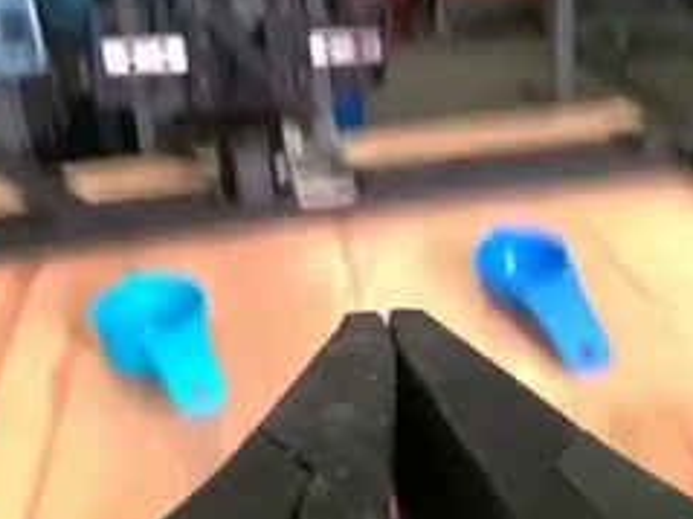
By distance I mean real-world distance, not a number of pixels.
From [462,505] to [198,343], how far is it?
0.46 m

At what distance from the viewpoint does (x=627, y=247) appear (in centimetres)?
67.2

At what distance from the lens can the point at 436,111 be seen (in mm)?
3179

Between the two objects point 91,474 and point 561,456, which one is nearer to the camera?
point 561,456

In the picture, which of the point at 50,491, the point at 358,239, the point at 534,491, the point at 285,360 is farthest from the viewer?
the point at 358,239

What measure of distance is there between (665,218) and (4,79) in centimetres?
228.6

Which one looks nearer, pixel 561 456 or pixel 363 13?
pixel 561 456

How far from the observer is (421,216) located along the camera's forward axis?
2.447ft

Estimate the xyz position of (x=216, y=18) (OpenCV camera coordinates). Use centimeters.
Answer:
(-7.7, -14.2, 54.1)

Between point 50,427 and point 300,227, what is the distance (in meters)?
0.28

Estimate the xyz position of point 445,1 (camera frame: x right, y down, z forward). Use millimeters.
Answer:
(382, -1013, 3648)

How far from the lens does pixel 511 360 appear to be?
0.56 metres

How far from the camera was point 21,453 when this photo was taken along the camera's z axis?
0.51 meters

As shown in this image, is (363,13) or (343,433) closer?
(343,433)

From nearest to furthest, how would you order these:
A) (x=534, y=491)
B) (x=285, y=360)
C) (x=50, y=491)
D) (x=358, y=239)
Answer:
(x=534, y=491), (x=50, y=491), (x=285, y=360), (x=358, y=239)

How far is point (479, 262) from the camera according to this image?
2.006 feet

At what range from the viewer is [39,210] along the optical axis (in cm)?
77.7

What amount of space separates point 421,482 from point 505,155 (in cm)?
74.5

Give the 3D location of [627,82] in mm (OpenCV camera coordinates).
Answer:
(985, -627, 3337)

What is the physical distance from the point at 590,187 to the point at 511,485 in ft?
2.40

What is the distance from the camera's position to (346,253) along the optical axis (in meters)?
0.70

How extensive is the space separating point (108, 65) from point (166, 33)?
0.04 metres

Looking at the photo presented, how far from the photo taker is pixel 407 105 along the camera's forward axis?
3.23m
